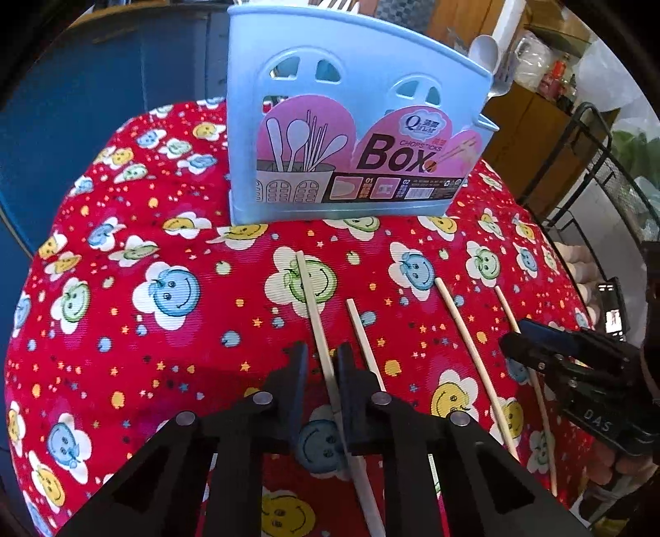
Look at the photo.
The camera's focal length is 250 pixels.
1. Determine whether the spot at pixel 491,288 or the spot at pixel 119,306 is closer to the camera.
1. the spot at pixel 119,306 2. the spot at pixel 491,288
1.
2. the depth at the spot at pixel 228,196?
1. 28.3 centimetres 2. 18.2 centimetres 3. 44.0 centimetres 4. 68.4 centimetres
2.
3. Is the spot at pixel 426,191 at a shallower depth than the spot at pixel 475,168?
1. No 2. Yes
2.
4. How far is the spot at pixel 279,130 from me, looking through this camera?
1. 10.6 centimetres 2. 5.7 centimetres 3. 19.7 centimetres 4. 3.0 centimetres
1.
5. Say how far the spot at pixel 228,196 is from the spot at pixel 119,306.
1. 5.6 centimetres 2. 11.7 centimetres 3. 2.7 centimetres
2.
